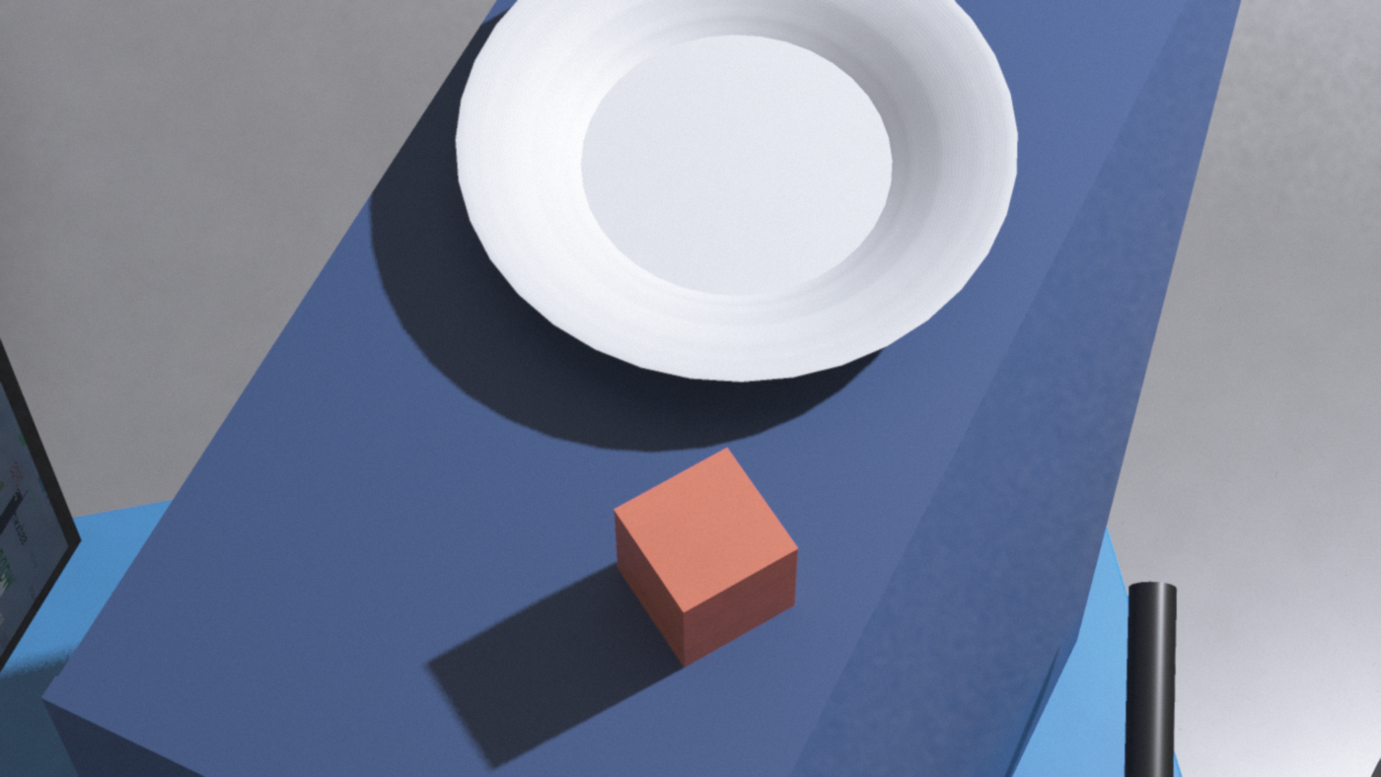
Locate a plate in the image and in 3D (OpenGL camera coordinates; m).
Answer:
[737,174], at (0.013, 0.061, -0.872)

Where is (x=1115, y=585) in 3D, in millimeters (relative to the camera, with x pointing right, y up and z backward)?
(211, -98, -1514)

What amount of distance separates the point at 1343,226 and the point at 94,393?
1.101 meters

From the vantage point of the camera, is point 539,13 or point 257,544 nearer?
point 257,544

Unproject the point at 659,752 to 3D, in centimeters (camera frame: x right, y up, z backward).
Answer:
(-0.8, -9.4, -79.0)

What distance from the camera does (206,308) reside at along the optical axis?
266.2 cm

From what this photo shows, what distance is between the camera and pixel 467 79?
89.3cm

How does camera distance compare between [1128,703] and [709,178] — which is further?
[1128,703]

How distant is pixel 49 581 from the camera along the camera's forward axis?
4.482 feet

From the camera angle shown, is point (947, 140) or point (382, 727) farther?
point (947, 140)

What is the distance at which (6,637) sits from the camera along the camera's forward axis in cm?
134.2

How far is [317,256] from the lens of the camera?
268.7 cm

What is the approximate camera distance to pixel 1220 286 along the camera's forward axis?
266.8cm

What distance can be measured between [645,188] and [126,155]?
1940 millimetres

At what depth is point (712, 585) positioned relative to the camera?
0.775m

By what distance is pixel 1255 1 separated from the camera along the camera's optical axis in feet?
9.244

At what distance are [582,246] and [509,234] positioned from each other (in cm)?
2.1

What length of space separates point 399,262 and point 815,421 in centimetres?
12.7
